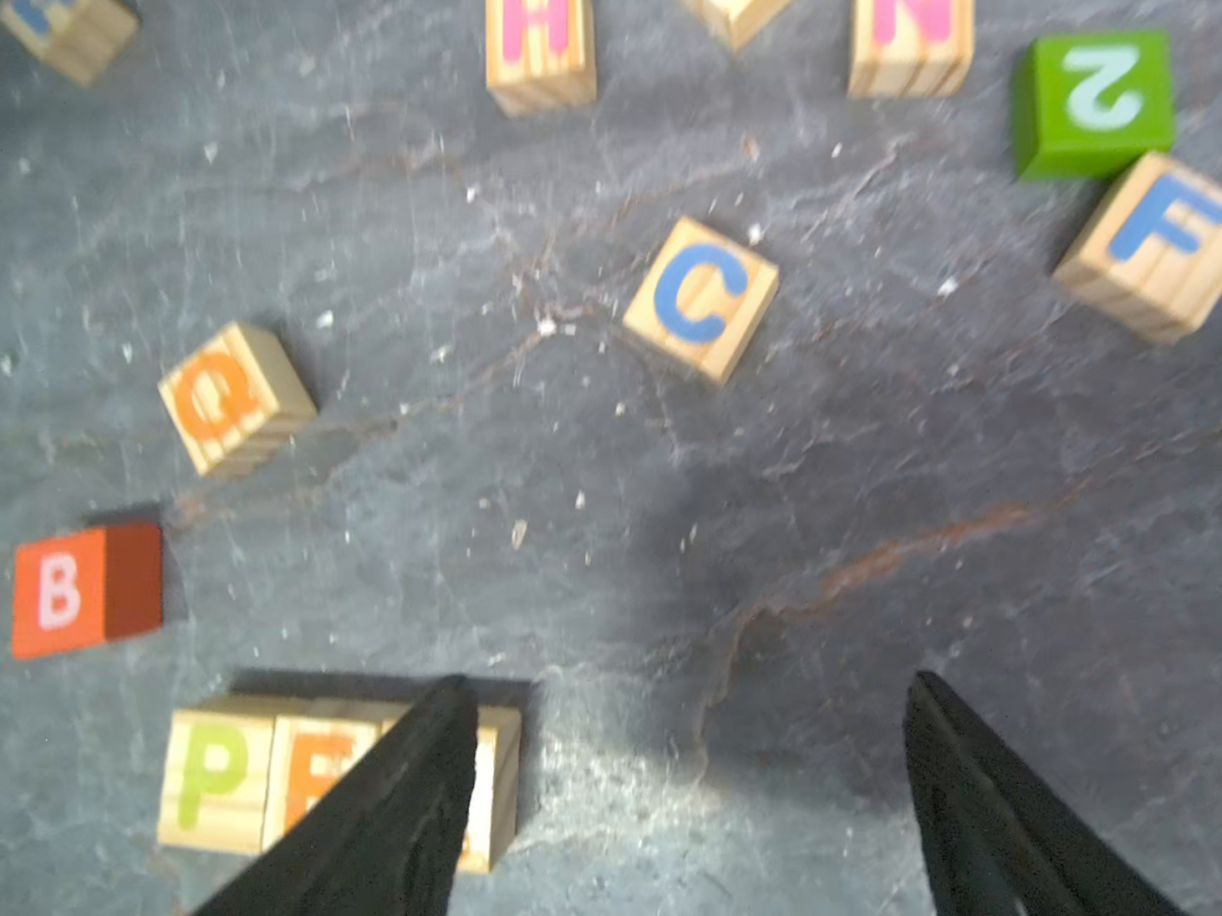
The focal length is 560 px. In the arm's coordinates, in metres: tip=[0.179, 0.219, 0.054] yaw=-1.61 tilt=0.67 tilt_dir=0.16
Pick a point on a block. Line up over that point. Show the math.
Block: pixel (1153, 259)
Where the gripper would land: (724, 651)
Offset right in the picture ~ 0.103 m
Offset up in the picture ~ 0.087 m
Picture right, in the arm's axes = (cos(yaw), sin(yaw)) = (cos(-1.61), sin(-1.61)) = (-0.039, -0.999)
Picture up, in the arm's axes = (-sin(yaw), cos(yaw)) = (0.999, -0.039)
Move = offset right * picture right + offset up * picture up = 0.103 * (-0.039, -0.999) + 0.087 * (0.999, -0.039) = (0.083, -0.106) m
Goal = tip + move = (0.179, 0.219) + (0.083, -0.106) = (0.262, 0.113) m
Length of the move = sqrt(0.083**2 + (-0.106)**2) = 0.135 m
Lined up before the move (within 0.02 m)? 0.135 >= 0.02, so no
